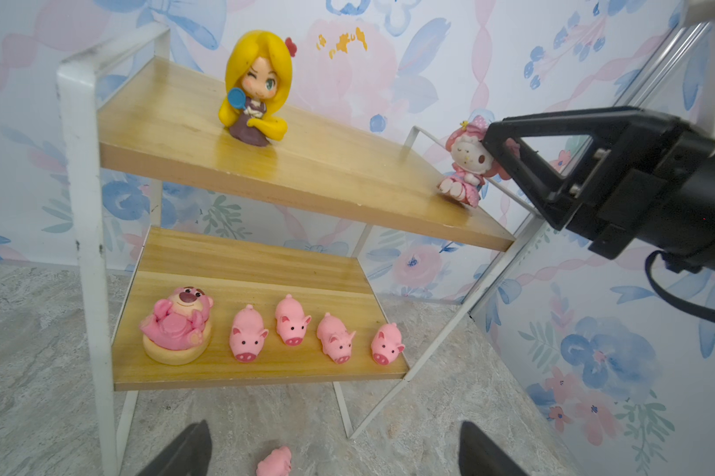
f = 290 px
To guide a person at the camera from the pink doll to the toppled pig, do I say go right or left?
Left
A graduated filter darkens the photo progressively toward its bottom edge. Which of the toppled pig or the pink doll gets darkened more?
The toppled pig
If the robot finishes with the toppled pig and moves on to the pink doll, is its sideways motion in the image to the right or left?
Right
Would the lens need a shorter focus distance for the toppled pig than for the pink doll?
No
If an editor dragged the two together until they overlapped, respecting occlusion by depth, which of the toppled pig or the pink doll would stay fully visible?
The pink doll
